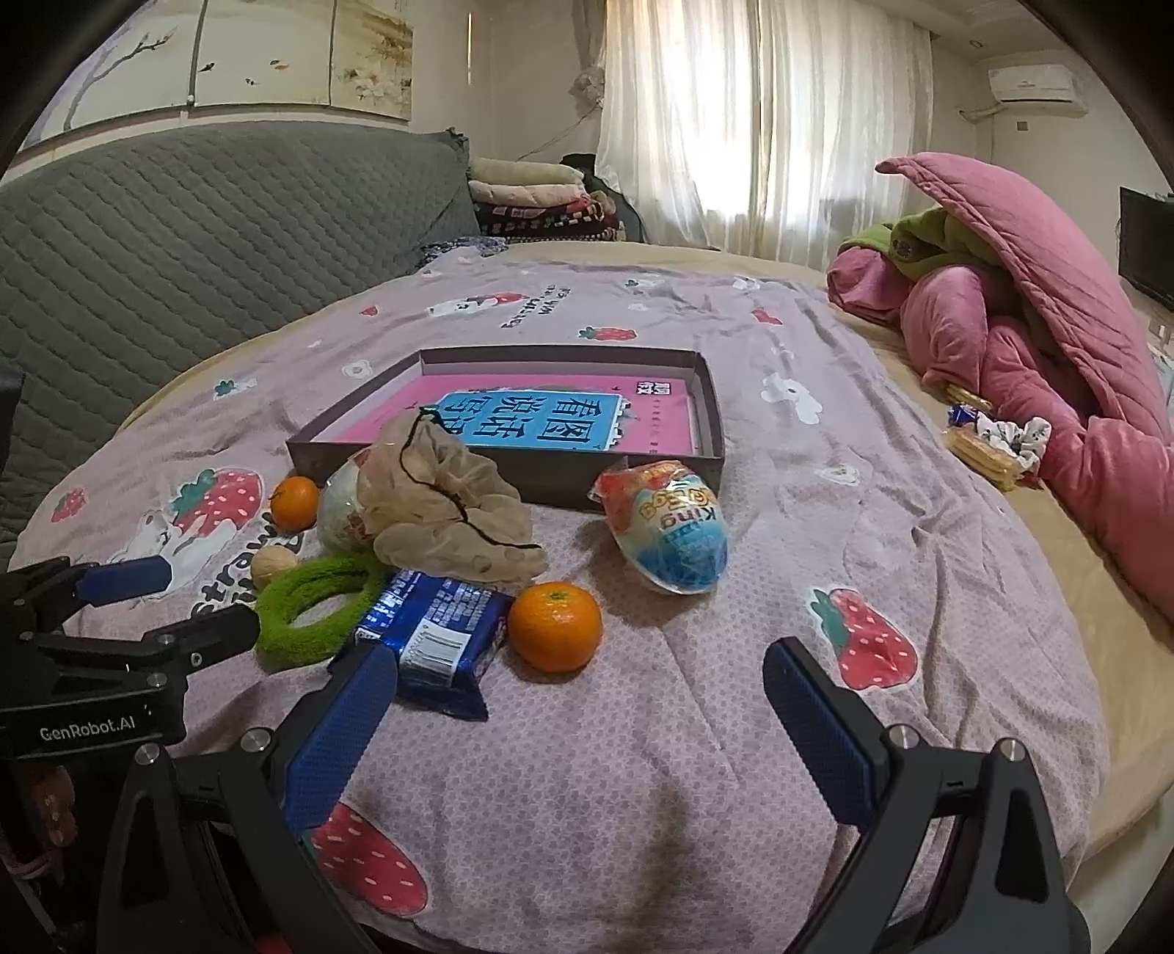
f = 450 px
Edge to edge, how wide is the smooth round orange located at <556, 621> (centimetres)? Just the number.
3.9
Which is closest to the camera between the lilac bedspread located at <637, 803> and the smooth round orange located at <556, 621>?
lilac bedspread
